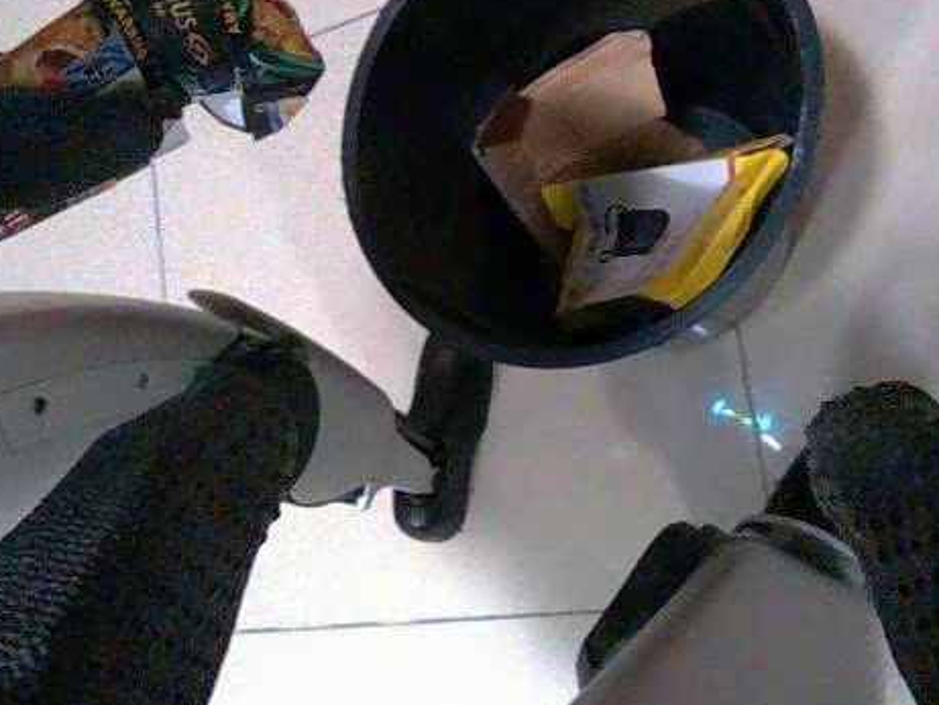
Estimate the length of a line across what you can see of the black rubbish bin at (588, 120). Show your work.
Actual span ~ 25.4 cm
Edge pixels: (347, 120), (817, 120)
Apparent span = 817 - 347 = 470 px
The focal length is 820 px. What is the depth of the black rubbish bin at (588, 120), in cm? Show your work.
Depth = focal length * actual span / apparent span = 820 * 25.4 / 470 = 44.3 cm
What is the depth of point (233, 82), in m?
0.239
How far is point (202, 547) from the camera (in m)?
0.077
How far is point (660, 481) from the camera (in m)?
0.612
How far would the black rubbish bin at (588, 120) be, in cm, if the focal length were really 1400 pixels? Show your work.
Depth = focal length * actual span / apparent span = 1400 * 25.4 / 470 = 75.7 cm
